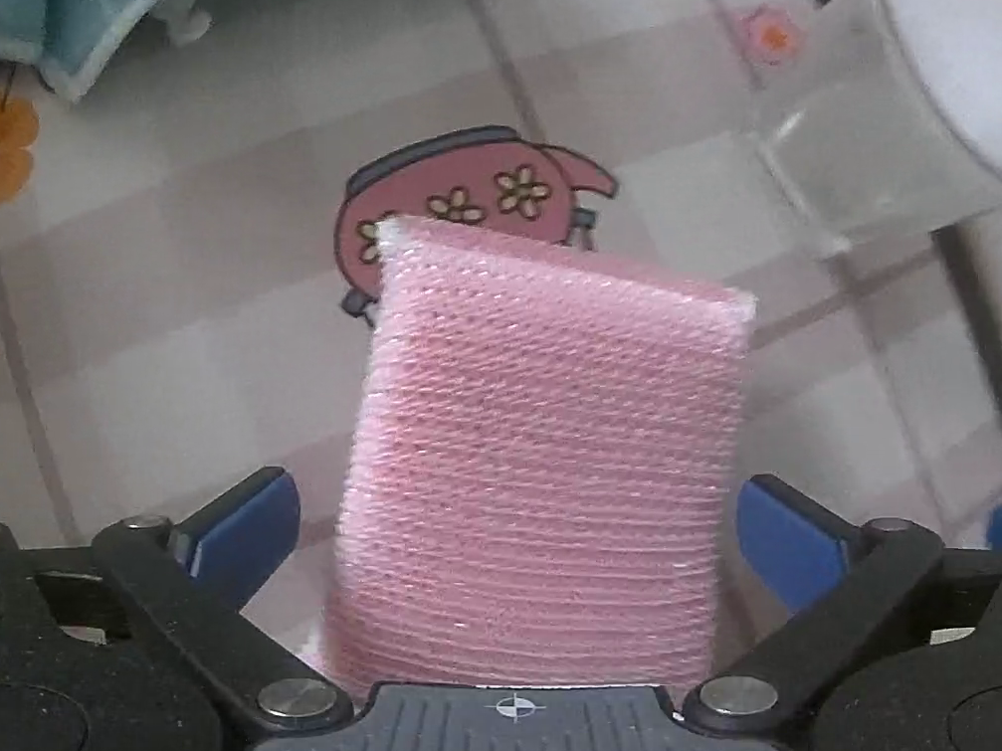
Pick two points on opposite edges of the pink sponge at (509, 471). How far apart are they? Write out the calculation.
True size ~ 6.5 cm
Opposite edges: (355, 450), (723, 501)
Size in the image = sqrt((723 - 355)**2 + (501 - 450)**2) = 372 px
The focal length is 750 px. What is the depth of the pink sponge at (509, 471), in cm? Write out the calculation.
Distance = focal length * true size / size in the image = 750 * 6.5 / 372 = 13.1 cm
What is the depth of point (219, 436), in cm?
15.4
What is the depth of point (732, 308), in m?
0.14
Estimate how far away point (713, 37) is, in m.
0.20
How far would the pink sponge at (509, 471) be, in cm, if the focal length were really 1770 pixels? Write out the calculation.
Distance = focal length * true size / size in the image = 1770 * 6.5 / 372 = 30.9 cm
